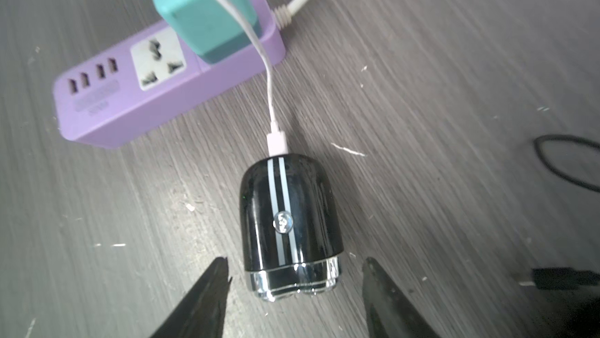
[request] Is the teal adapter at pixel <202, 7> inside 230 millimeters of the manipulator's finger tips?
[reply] yes
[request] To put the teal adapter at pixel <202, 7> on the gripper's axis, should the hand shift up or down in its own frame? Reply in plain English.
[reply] For pointing at the teal adapter at pixel <202, 7>, the required vertical shift in the gripper frame is up.
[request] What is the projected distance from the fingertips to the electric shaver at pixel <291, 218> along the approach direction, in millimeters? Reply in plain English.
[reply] In the gripper's forward direction, the gap from the tips to the electric shaver at pixel <291, 218> measures 26 millimeters.
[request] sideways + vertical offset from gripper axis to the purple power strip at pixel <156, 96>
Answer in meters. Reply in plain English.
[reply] The sideways and vertical offset from the gripper's axis to the purple power strip at pixel <156, 96> is 0.097 meters to the left and 0.043 meters up.
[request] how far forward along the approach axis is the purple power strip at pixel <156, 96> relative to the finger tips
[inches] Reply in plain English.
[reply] Projected onto the approach axis, the distance from the fingertips to the purple power strip at pixel <156, 96> comes to 3.2 inches.
